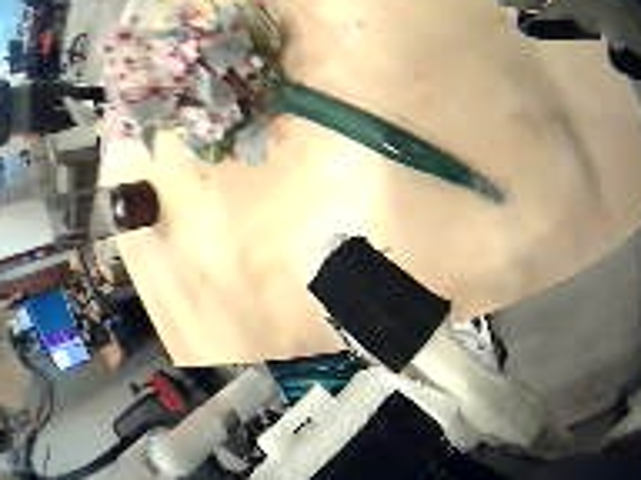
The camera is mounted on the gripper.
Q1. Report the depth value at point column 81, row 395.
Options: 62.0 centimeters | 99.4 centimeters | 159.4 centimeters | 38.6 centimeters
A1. 159.4 centimeters

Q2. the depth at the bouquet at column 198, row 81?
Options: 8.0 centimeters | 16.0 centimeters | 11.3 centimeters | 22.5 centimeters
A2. 22.5 centimeters

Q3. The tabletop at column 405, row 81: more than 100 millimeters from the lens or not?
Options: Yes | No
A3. Yes

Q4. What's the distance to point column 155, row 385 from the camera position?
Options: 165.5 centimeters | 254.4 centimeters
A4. 165.5 centimeters

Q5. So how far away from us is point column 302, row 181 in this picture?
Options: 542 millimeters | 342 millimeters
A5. 342 millimeters

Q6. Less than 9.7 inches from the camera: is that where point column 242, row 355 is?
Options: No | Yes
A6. No

